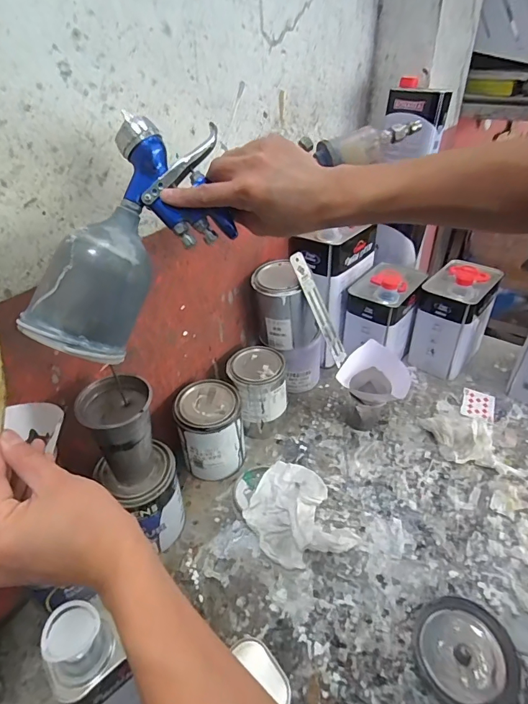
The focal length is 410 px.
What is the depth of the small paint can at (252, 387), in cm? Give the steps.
Edges: (258, 346), (258, 425)
Real span ~ 14.3 cm
Span in pixels = 425 - 346 = 79 px
Distance from the camera = focal length * real span / span in pixels = 410 * 14.3 / 79 = 74.2 cm
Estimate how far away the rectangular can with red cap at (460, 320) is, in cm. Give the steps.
Edges: (469, 262), (431, 376)
Real span ~ 24.9 cm
Span in pixels = sqrt((469 - 431)**2 + (376 - 262)**2) = 120 px
Distance from the camera = focal length * real span / span in pixels = 410 * 24.9 / 120 = 85.1 cm
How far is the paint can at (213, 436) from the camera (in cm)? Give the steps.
Edges: (200, 380), (223, 479)
Real span ~ 17.0 cm
Span in pixels = sqrt((223 - 200)**2 + (479 - 380)**2) = 102 px
Distance from the camera = focal length * real span / span in pixels = 410 * 17.0 / 102 = 68.3 cm
